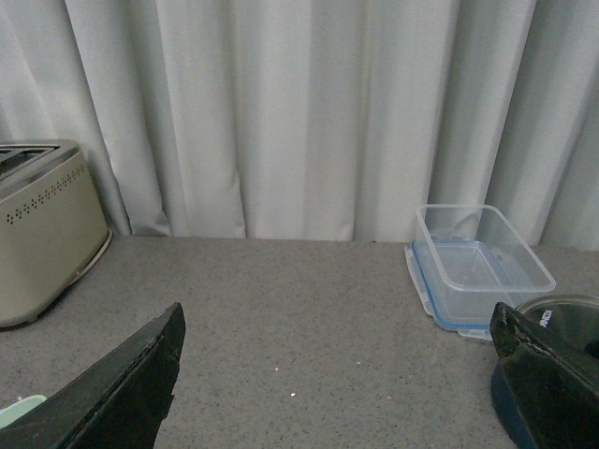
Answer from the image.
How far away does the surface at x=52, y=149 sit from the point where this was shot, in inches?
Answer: Roughly 22.1 in.
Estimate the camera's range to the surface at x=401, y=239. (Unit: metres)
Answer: I'd say 0.657 m.
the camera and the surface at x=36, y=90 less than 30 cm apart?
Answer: No
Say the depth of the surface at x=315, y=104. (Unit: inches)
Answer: About 21.4 in from the camera.
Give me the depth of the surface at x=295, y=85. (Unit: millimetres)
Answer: It's about 534 mm away.
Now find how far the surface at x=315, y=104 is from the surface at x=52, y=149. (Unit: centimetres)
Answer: 40.5 cm or so.
